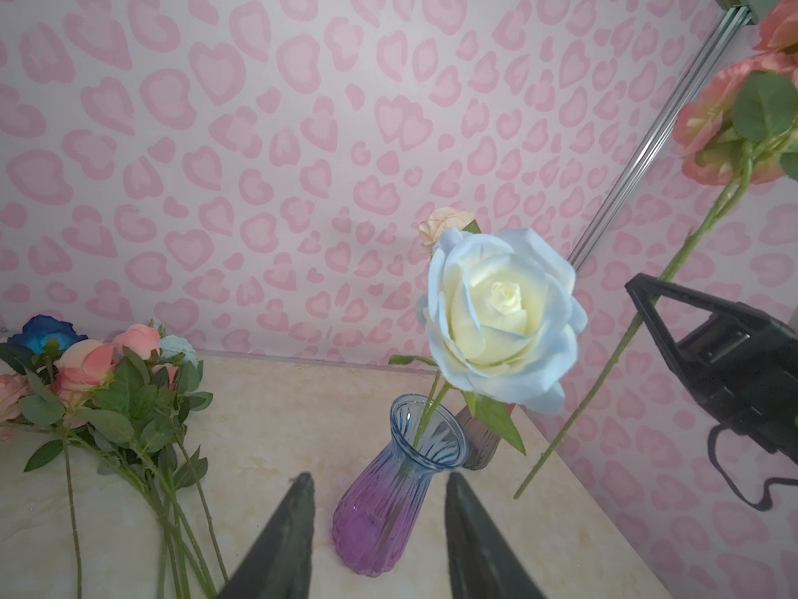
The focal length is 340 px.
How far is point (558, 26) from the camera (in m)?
0.622
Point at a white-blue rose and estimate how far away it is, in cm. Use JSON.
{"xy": [501, 315], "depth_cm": 14.6}
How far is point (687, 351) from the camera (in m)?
0.255
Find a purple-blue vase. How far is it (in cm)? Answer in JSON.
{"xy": [378, 508], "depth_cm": 41.4}
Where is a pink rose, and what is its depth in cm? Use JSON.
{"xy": [142, 338], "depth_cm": 47.6}
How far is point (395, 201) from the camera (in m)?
0.677
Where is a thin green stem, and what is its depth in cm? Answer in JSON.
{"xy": [178, 438], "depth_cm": 46.3}
